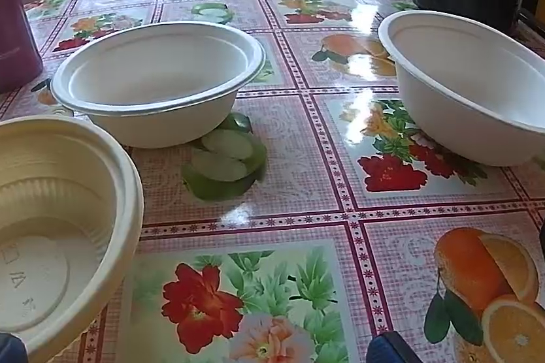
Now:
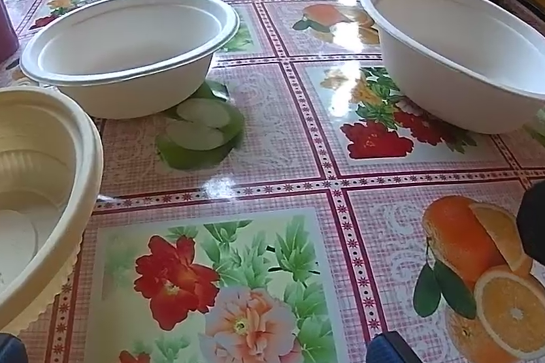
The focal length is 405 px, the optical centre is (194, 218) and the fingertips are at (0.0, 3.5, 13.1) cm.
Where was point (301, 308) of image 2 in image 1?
[319, 335]
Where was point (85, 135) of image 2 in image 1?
[125, 169]
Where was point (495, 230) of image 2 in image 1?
[503, 260]
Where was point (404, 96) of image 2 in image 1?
[419, 129]
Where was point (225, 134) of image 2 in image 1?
[248, 166]
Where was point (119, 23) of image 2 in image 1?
[147, 53]
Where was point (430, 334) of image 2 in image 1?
[439, 360]
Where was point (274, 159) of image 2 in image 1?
[295, 192]
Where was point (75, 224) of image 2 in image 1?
[123, 256]
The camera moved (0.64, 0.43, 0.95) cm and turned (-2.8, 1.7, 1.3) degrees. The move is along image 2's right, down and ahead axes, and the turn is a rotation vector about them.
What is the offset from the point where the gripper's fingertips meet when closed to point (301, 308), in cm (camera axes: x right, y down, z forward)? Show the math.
Match in image 1: (319, 335)
Lens distortion: too large to triangulate
Depth by eye ≈ 14.8 cm
Right of the camera ≈ 4.1 cm
Down from the camera ≈ 3.4 cm
From the fingertips = (right, down, depth) - fingertips = (4.1, 3.4, 14.8) - (0.0, 3.5, 13.1) = (4.1, -0.1, 1.7) cm
Would the fingertips close on that exact spot? no
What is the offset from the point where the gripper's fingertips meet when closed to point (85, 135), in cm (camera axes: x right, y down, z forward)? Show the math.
Match in image 1: (125, 169)
Lens distortion: too large to triangulate
Depth by eye ≈ 14.9 cm
Right of the camera ≈ -4.2 cm
Down from the camera ≈ -3.2 cm
From the fingertips = (right, down, depth) - fingertips = (-4.2, -3.2, 14.9) - (0.0, 3.5, 13.1) = (-4.2, -6.7, 1.8) cm
Would the fingertips close on that exact spot? no
